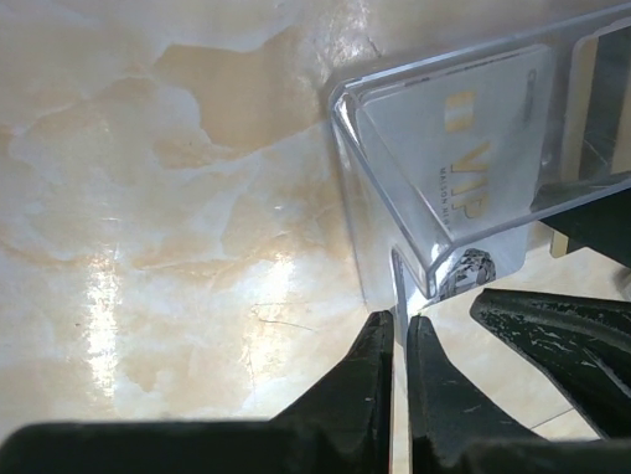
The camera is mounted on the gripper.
Camera distance of the spot at pixel column 223, row 215 in cm? Round it. Use a full sentence.

Looking through the camera, the spot at pixel column 223, row 215 is about 15 cm away.

The spot at pixel column 148, row 47 or the spot at pixel column 489, row 101: which one is farther away from the camera? Use a full sentence.

Of the spot at pixel column 148, row 47 and the spot at pixel column 489, row 101, the more distant from the viewpoint is the spot at pixel column 489, row 101.

Of the two, the spot at pixel column 213, row 104 and the spot at pixel column 615, row 60, which is closest to the camera? Use a full sentence.

The spot at pixel column 213, row 104 and the spot at pixel column 615, row 60 differ in depth, and the closer of them is the spot at pixel column 213, row 104.

Guess how far the spot at pixel column 396, row 65 is from the lens. In cm, please. Round it. Use a full sentence.

In this image, the depth of the spot at pixel column 396, row 65 is roughly 13 cm.

Depth reading at the spot at pixel column 626, row 405 in cm? Round it. Use a full sentence.

The z-distance from the camera to the spot at pixel column 626, row 405 is 13 cm.

